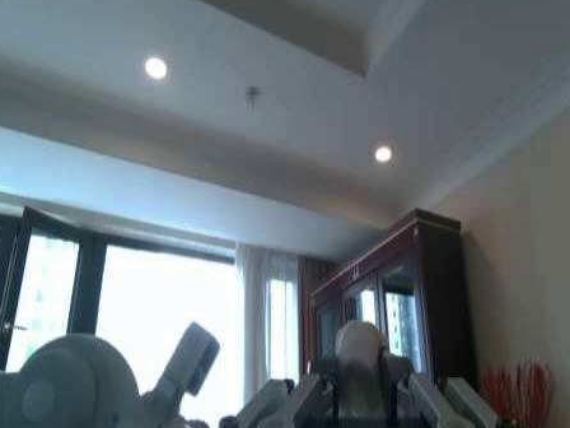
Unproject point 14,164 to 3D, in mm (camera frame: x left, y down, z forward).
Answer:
(1786, -240, 2981)

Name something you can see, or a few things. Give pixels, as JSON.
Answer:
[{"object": "pale scrap", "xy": [356, 362]}]

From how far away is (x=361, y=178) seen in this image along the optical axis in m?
3.476

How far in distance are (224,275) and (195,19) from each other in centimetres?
250.7

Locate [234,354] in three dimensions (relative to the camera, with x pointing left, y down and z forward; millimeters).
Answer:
(485, 1046, 4161)

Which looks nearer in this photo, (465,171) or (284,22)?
(284,22)

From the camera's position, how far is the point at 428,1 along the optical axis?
6.799 ft

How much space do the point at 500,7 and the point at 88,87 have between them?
2.421m

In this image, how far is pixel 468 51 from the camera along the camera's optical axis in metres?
2.313

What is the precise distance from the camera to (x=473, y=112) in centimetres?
271.8

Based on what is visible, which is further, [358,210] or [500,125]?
[358,210]

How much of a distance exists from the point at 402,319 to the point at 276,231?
1391 millimetres

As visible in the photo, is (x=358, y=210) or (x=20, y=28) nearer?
(x=20, y=28)

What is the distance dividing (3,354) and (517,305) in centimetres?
387.2

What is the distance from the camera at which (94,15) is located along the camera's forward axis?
2283 mm

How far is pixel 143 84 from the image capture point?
8.830ft

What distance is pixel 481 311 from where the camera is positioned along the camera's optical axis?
269.2 centimetres

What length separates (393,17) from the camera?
225.3cm
